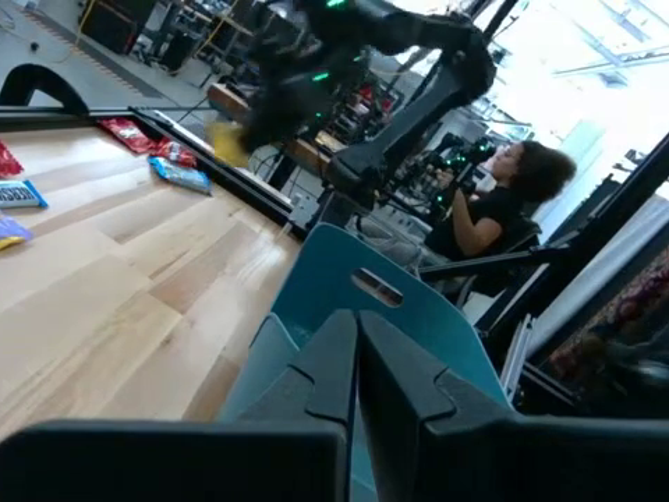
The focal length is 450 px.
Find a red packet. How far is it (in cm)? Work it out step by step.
Position in the image: (124, 130)
Edge pixels: (111, 118), (148, 149)
Apparent size = sqrt((148 - 111)^2 + (149 - 118)^2) = 48 px
Physical size ≈ 7.3 cm
Distance from the camera = focal length * physical size / apparent size = 450 * 7.3 / 48 = 68.4 cm
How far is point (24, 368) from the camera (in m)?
0.27
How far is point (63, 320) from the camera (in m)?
0.32
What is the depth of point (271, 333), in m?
0.23
